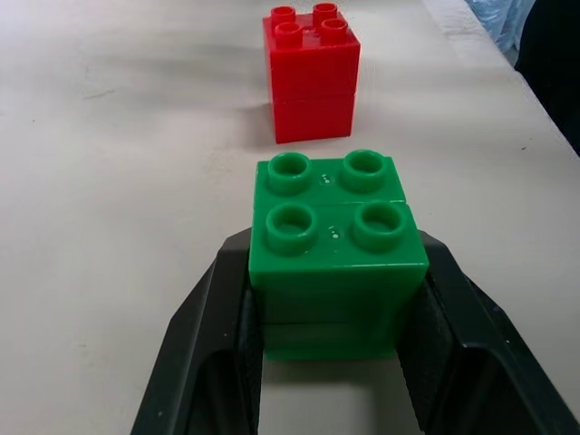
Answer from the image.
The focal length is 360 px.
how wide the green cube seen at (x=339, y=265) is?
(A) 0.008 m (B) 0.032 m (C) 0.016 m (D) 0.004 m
(B) 0.032 m
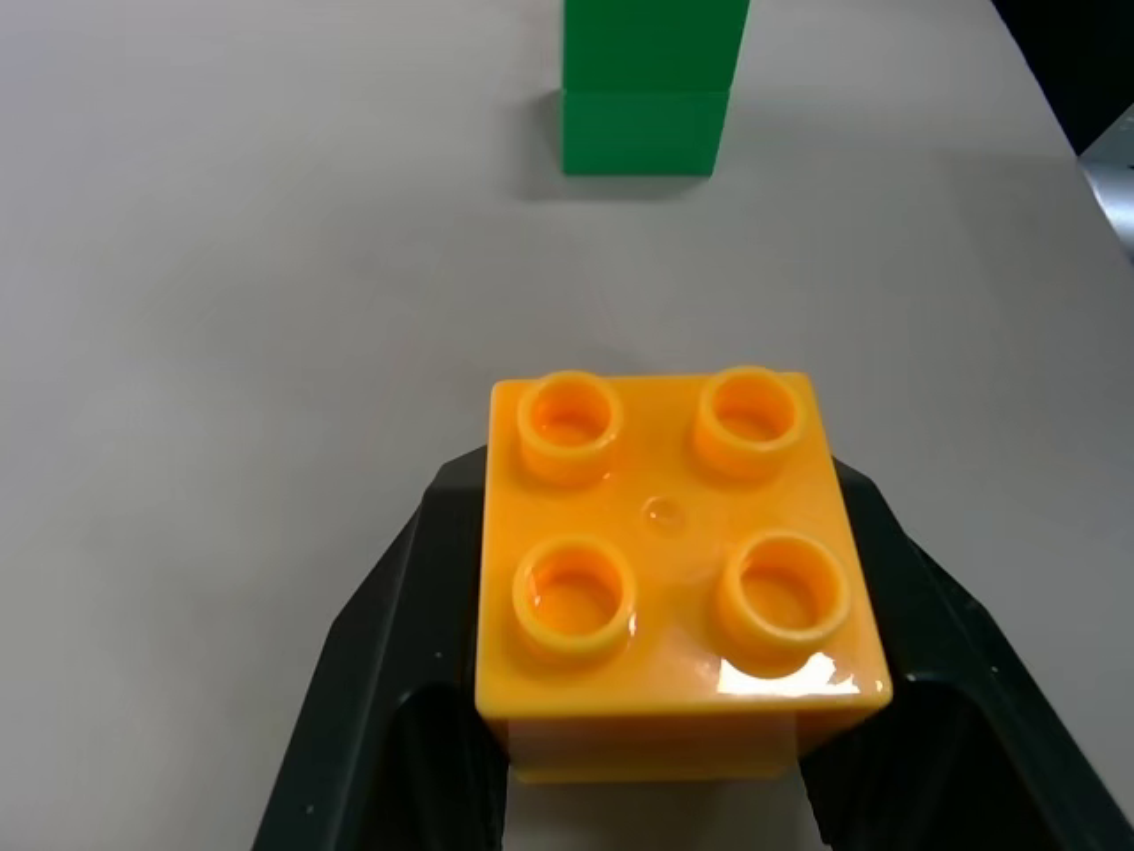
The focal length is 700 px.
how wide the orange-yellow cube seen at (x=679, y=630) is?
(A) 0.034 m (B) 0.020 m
(A) 0.034 m
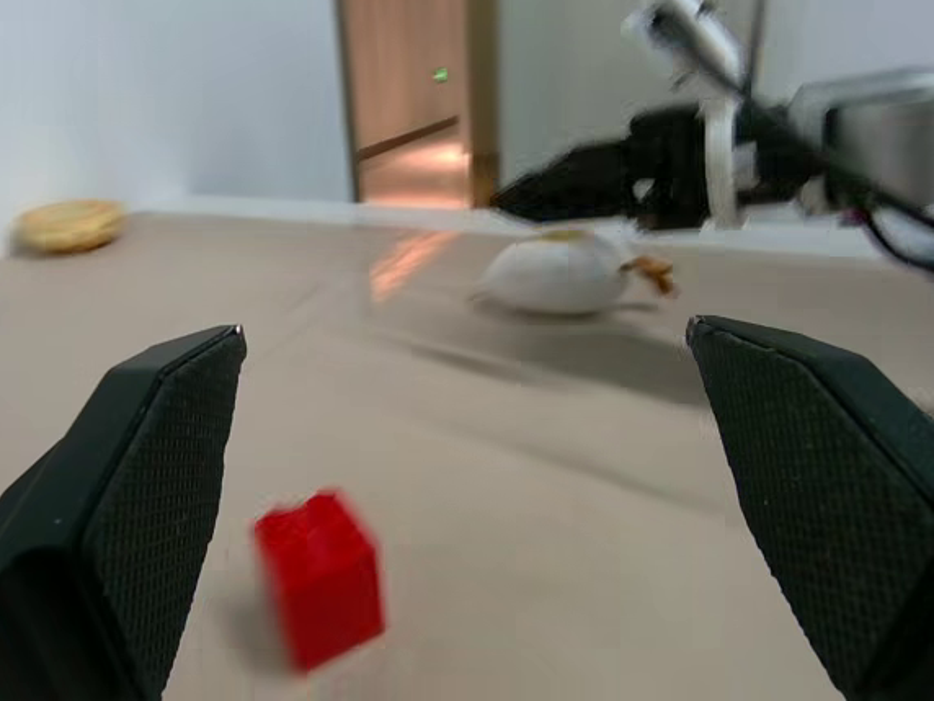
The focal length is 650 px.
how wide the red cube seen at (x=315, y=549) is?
0.030 m
